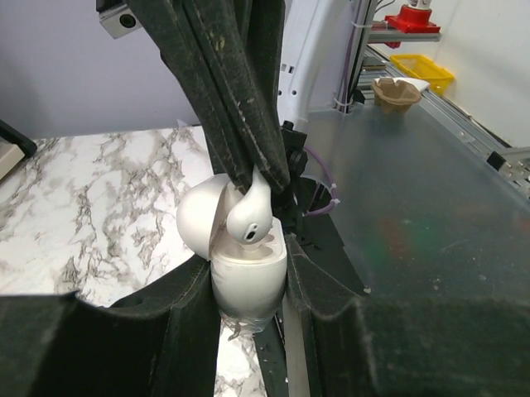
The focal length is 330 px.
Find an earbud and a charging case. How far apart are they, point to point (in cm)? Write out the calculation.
Earbud: pixel (249, 221), depth ≈ 9.2 cm
Charging case: pixel (249, 273), depth ≈ 9.7 cm
Difference in the image plane ≈ 1.6 cm
Depth difference = 9.7 − 9.2 = 0.5 cm
Distance = √(difference in the image plane² + depth difference²) = √(1.6² + 0.5²) = 1.7 cm
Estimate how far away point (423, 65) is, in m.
2.811
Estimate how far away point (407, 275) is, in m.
0.442
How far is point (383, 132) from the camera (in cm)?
70.6
